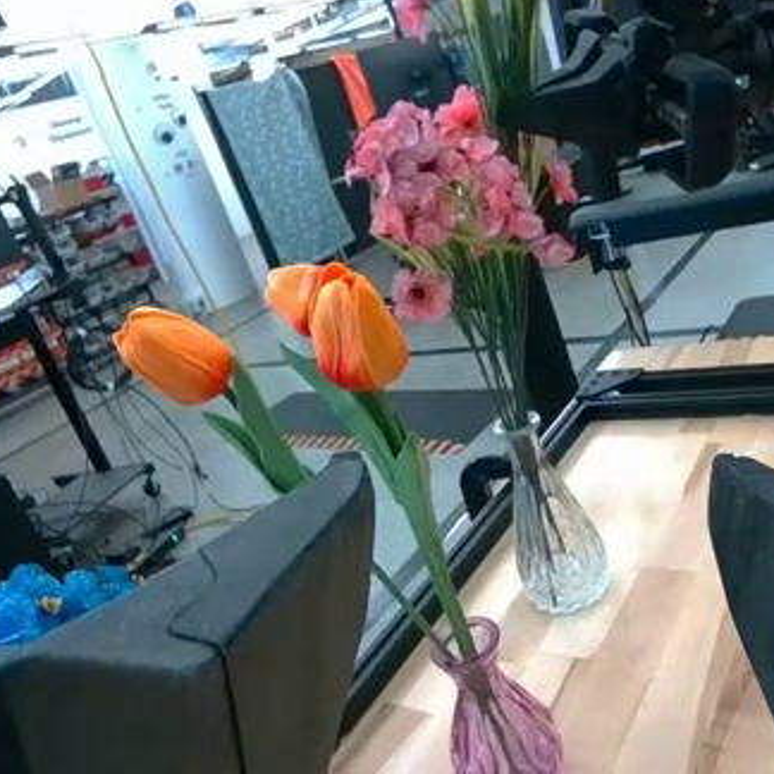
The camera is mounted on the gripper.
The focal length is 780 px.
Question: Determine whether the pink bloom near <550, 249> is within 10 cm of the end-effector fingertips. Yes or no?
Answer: No.

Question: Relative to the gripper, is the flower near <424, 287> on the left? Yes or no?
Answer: Yes.

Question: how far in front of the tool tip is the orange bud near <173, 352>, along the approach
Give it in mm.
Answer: 182 mm in the pointing direction.

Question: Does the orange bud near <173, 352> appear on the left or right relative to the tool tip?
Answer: It's left for the orange bud near <173, 352>.

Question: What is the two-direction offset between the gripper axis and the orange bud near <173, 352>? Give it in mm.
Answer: Move 127 mm left and 47 mm down.

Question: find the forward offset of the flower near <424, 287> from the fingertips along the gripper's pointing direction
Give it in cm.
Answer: 30.6 cm ahead.

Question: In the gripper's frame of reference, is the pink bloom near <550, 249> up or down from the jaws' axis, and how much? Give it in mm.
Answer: It's 37 mm down in the gripper's frame.

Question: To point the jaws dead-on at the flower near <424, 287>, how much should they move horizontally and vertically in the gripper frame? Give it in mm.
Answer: Shift 39 mm left and 55 mm down.

